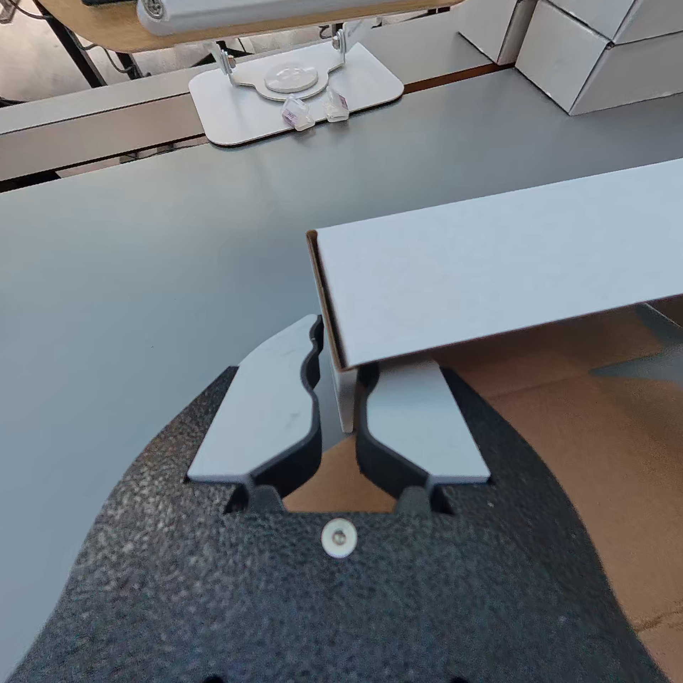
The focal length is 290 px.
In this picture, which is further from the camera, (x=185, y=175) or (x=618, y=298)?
(x=185, y=175)

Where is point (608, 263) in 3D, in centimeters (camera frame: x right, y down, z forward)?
(8.0, -2.3, 8.6)

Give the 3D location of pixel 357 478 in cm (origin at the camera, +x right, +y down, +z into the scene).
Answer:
(0.9, 7.4, 15.4)

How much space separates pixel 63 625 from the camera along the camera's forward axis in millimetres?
43

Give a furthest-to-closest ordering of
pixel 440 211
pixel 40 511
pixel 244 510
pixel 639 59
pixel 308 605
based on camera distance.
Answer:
1. pixel 639 59
2. pixel 40 511
3. pixel 440 211
4. pixel 244 510
5. pixel 308 605

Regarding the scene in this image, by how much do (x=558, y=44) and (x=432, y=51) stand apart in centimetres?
15.5

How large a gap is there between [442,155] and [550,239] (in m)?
0.238

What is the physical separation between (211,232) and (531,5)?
403mm

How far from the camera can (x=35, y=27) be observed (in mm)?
2233

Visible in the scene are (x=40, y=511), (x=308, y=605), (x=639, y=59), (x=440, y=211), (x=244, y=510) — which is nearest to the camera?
(x=308, y=605)

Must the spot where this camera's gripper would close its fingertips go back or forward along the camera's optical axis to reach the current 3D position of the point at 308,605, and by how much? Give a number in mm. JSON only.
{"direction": "back", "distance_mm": 101}

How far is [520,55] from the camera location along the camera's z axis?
321mm

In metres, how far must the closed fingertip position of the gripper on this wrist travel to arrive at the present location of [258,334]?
0.078

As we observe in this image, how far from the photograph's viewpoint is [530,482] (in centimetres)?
6.1

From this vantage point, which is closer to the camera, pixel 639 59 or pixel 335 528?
pixel 335 528

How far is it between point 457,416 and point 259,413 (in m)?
0.053

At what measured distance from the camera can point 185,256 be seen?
0.756 feet

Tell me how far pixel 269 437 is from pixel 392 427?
31 millimetres

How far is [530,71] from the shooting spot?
12.45 inches

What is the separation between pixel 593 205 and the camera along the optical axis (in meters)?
0.097

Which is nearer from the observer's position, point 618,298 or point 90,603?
point 90,603

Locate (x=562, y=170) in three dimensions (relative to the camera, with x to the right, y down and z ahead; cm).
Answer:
(20.1, -15.5, 25.9)

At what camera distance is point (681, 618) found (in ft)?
0.410

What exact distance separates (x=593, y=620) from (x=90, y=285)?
0.994ft

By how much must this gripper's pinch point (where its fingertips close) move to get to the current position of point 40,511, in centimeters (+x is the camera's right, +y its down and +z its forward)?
(-16.1, 10.2, 1.0)

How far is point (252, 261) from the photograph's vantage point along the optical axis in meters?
0.226

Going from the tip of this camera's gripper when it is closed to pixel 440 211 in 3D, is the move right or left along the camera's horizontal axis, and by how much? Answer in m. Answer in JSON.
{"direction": "right", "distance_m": 0.034}
